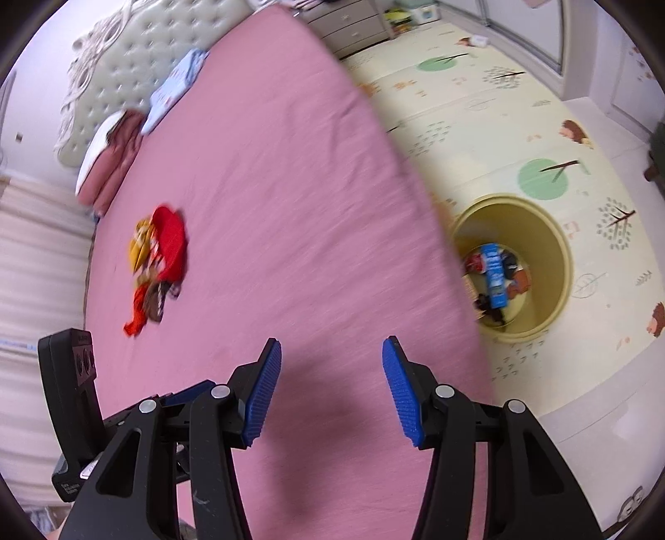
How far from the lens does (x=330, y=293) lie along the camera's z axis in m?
0.271

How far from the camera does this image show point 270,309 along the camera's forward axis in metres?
0.302

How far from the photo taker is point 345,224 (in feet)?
0.920

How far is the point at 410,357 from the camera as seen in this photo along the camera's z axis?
0.724 ft

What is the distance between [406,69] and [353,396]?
1.337 m

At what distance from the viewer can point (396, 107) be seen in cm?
86.6

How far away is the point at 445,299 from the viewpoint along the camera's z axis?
226mm

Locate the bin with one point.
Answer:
[553, 257]

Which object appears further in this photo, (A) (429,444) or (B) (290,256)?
(B) (290,256)

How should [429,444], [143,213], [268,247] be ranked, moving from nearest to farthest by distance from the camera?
1. [429,444]
2. [268,247]
3. [143,213]

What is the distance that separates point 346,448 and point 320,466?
0.045 metres

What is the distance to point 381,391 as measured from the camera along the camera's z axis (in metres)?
0.223

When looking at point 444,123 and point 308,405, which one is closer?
point 308,405

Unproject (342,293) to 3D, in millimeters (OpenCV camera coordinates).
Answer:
(12, 16, 264)

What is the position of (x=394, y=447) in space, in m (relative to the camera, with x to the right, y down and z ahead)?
(0.061, 0.164, 0.203)

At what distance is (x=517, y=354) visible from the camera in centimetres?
54.6

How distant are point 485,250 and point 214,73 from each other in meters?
1.174

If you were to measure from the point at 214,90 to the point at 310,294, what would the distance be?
81.0 centimetres
